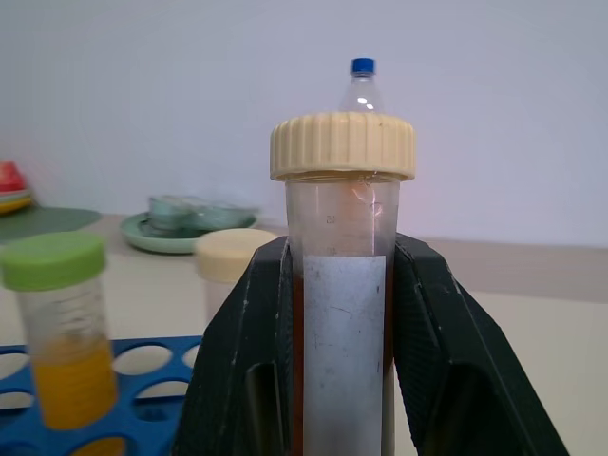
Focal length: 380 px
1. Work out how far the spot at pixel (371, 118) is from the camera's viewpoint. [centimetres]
~7.5cm.
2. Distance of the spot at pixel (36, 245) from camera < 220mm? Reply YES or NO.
YES.
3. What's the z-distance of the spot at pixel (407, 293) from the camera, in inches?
~2.9in.
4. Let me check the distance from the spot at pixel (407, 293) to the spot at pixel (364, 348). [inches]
~0.6in.
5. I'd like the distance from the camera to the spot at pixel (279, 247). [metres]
~0.087m.
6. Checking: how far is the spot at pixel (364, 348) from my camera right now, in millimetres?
~78mm.
